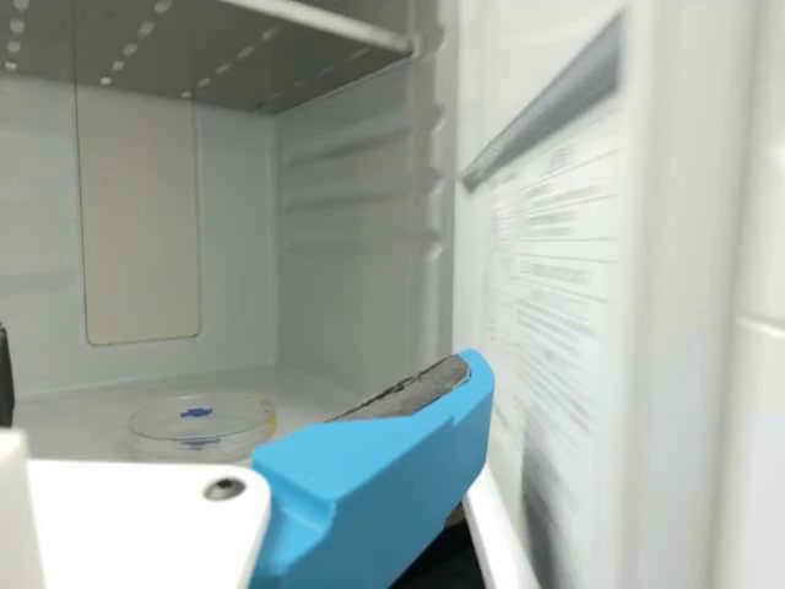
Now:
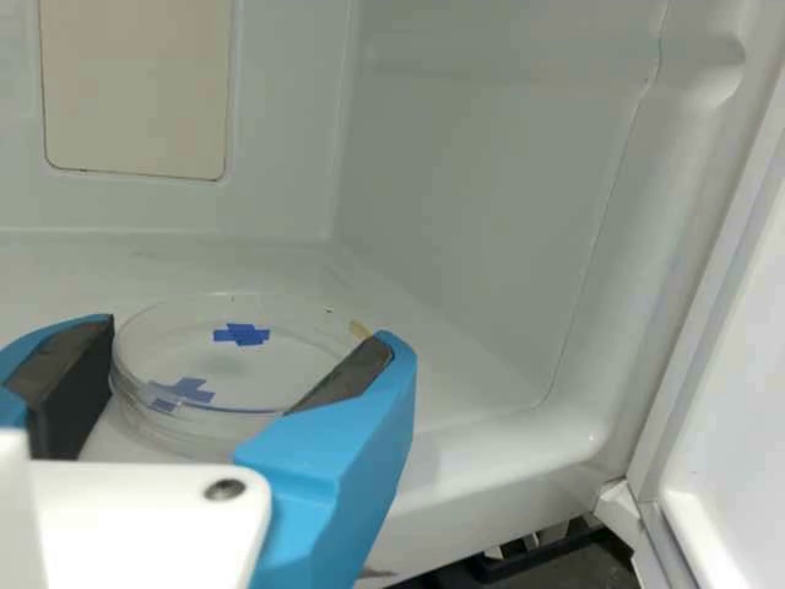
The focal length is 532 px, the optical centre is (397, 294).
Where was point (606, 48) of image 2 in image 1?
[394, 236]
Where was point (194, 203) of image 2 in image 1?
[182, 353]
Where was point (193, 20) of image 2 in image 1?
[175, 242]
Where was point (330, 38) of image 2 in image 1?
[261, 237]
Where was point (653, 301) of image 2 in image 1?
[436, 349]
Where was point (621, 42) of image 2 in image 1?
[399, 233]
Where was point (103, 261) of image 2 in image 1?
[129, 398]
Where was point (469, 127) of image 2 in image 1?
[346, 278]
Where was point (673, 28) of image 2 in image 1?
[414, 227]
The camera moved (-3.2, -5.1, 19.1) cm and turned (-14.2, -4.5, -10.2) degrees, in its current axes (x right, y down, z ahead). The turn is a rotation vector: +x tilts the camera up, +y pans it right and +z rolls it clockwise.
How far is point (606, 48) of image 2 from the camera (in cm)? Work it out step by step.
Match in image 1: (394, 236)
Lens distortion: small
Corrected for the turn = (394, 236) rotated by (14.2, 4.5, 10.2) degrees = (460, 100)
Disparity in x = 460 − 606 = -146 px
Pixels from centre = 460 − 397 = 63 px
Depth = (focal length × move right − pixels from centre × move ahead) ÷ disparity = (532 × (-3.2) − 63 × 19.1) ÷ (-146) = (-1702.4 − 1203.3) ÷ (-146) = -2905.7 ÷ (-146) = 19.9 cm
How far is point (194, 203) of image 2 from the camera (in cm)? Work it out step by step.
Match in image 1: (182, 353)
Lens distortion: small
Corrected for the turn = (182, 353) rotated by (14.2, 4.5, 10.2) degrees = (232, 186)
Disparity in x = 232 − 194 = 38 px
Pixels from centre = 232 − 397 = -165 px
Depth = (focal length × move right − pixels from centre × move ahead) ÷ disparity = (532 × (-3.2) − (-165) × 19.1) ÷ 38 = (-1702.4 − (-3151.5)) ÷ 38 = 1449.1 ÷ 38 = 38.1 cm
